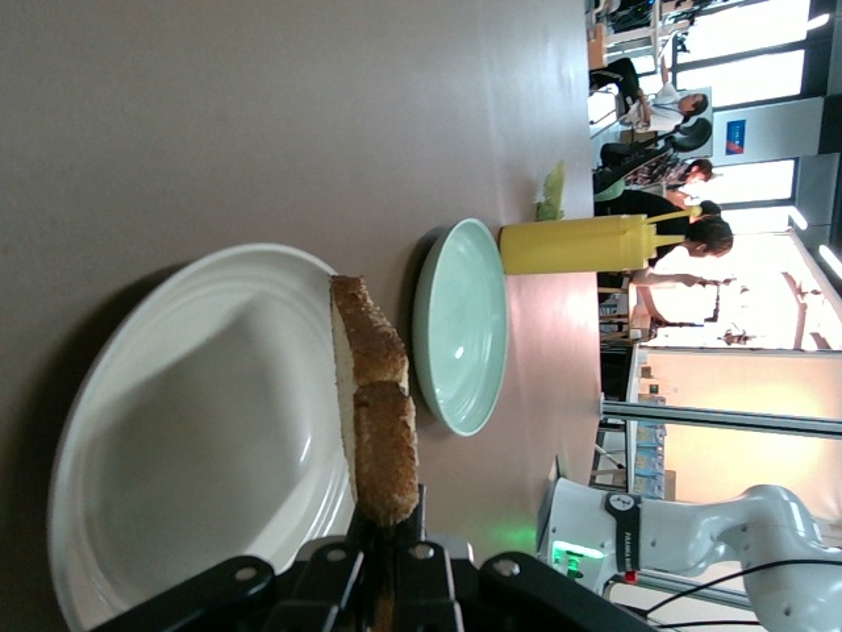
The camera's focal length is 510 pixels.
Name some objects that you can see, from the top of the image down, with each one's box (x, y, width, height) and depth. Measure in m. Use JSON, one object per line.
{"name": "yellow squeeze bottle", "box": [500, 211, 191, 64], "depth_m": 0.566}
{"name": "light green bowl", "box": [412, 219, 96, 217], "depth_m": 0.515}
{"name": "white plate", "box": [49, 245, 304, 386], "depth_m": 0.227}

